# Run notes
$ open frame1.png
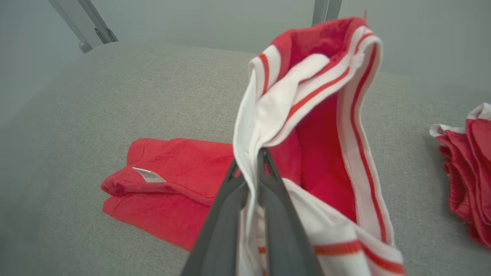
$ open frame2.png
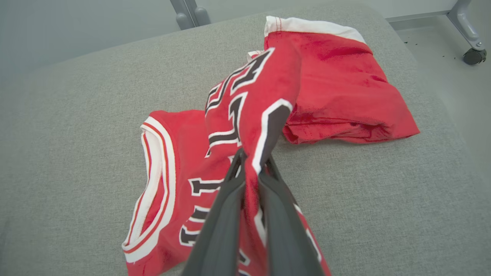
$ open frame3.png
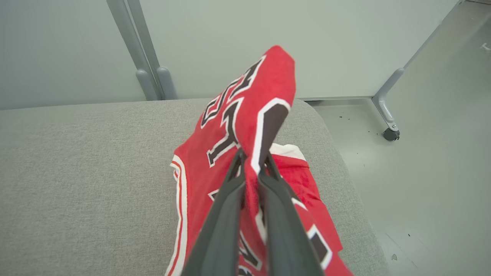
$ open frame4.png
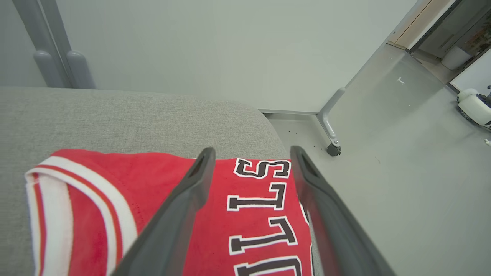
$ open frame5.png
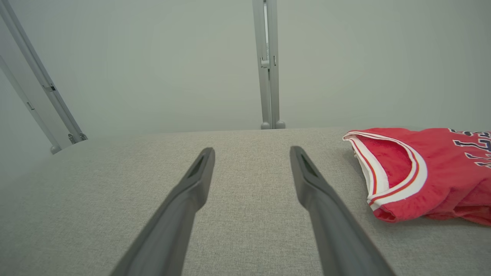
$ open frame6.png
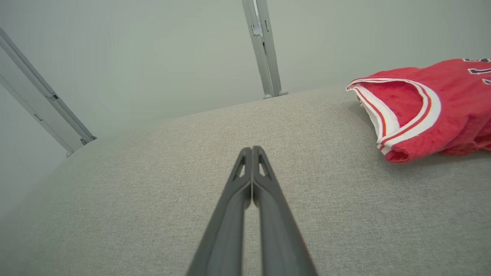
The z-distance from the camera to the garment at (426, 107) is 20.8 centimeters.
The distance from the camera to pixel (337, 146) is 26.9 centimeters.
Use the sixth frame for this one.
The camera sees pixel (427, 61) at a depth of 66.2 centimeters.
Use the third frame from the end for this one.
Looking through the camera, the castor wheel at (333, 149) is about 93.4 centimeters away.
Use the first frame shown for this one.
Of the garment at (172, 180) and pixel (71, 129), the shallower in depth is the garment at (172, 180).
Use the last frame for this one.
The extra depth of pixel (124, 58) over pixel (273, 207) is 68.2 centimeters.
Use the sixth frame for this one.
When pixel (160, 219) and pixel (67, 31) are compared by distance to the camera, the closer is pixel (160, 219).
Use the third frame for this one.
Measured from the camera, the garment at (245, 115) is 9.6 centimeters away.
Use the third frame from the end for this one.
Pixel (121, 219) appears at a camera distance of 12.6 centimeters.
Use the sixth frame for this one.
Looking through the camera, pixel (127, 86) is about 82.6 centimeters away.
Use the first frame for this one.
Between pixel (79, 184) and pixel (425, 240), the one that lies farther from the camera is pixel (79, 184).
